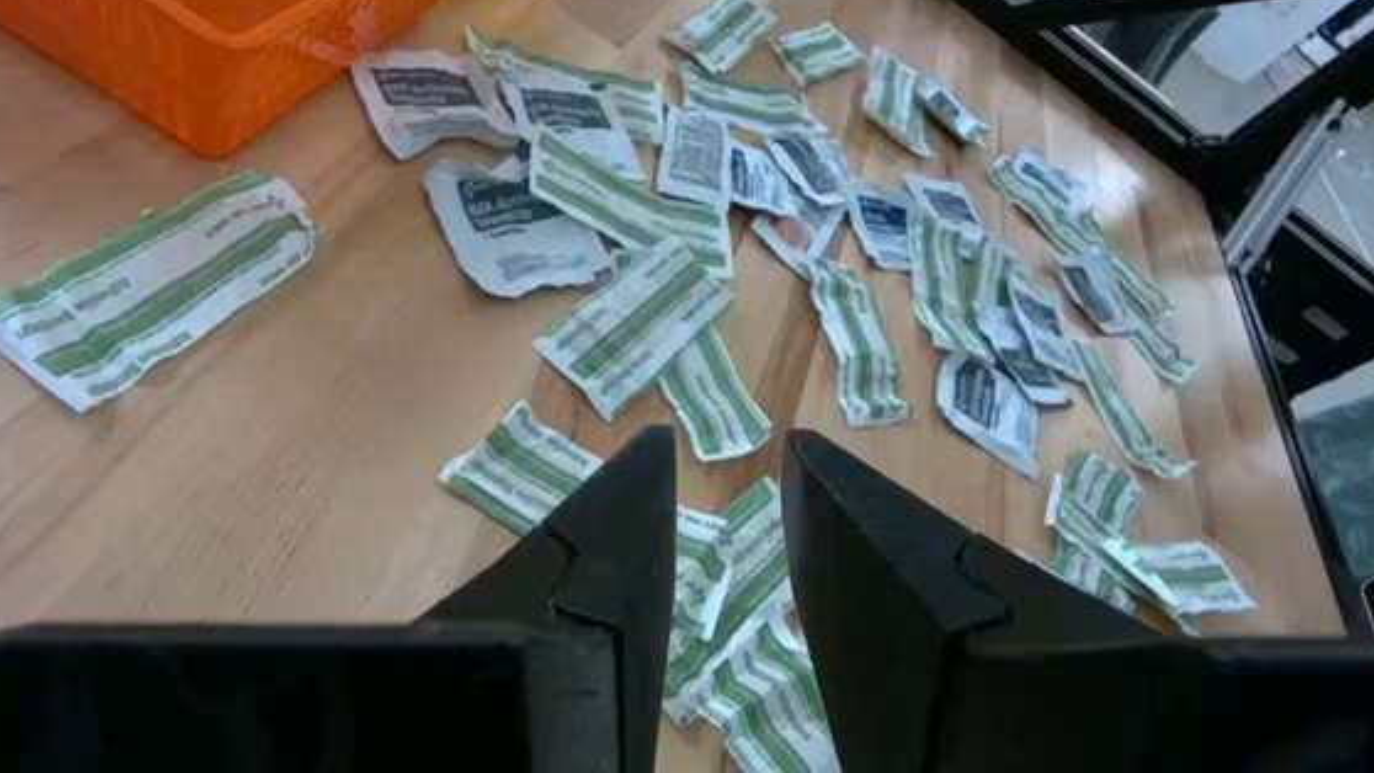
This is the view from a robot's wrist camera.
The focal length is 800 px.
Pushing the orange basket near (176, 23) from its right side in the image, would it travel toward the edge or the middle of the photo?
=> The edge
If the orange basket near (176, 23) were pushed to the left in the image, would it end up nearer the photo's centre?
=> No
